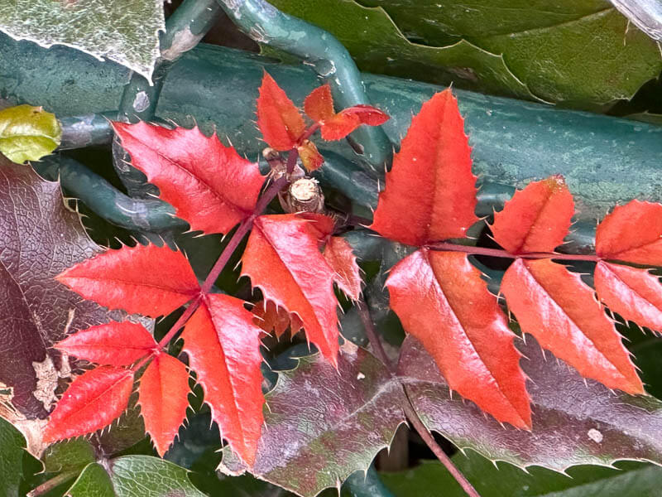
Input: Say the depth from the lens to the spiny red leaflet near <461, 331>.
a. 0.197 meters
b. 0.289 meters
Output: a
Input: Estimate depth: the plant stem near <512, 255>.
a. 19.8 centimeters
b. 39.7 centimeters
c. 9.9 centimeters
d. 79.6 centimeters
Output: a
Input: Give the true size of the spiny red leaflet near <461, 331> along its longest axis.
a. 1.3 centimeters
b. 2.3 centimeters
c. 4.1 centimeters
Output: c
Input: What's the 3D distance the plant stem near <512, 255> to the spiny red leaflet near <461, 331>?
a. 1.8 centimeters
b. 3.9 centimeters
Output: a
